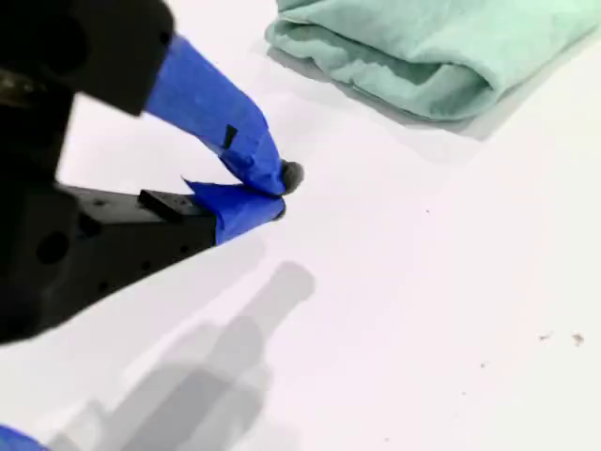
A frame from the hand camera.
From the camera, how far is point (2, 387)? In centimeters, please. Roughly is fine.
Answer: 20 cm
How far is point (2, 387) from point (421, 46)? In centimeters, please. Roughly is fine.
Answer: 27 cm
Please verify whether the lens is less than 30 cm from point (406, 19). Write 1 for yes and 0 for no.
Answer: 1
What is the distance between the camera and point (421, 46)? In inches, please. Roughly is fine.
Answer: 8 in
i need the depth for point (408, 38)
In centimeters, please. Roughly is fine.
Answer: 21 cm
